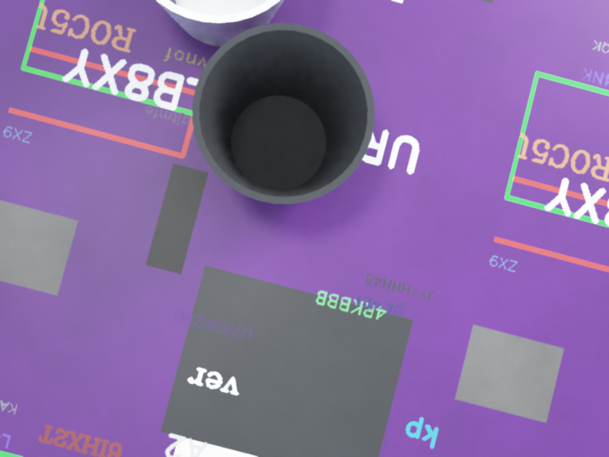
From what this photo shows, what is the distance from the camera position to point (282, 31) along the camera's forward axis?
42.5cm

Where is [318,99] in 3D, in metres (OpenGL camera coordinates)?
(0.007, 0.062, -0.488)

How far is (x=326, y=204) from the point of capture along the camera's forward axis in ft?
1.665

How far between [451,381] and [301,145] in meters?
0.140

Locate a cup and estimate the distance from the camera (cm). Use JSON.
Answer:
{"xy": [283, 113], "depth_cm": 50.5}

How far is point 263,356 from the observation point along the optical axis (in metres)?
0.501

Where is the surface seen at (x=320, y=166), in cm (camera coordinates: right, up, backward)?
(0.8, 3.1, -50.3)

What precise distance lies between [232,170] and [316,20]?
4.05 inches

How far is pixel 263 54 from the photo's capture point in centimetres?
44.8

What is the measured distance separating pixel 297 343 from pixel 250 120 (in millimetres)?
113

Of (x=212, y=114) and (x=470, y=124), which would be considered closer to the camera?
(x=212, y=114)

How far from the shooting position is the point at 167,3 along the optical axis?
42.0 cm

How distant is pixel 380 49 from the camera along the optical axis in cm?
51.4

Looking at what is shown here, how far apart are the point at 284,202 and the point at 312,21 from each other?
133 millimetres

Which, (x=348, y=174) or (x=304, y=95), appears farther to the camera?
(x=304, y=95)

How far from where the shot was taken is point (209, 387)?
0.499 meters

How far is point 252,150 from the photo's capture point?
503mm

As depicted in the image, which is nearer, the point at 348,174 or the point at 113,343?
the point at 348,174
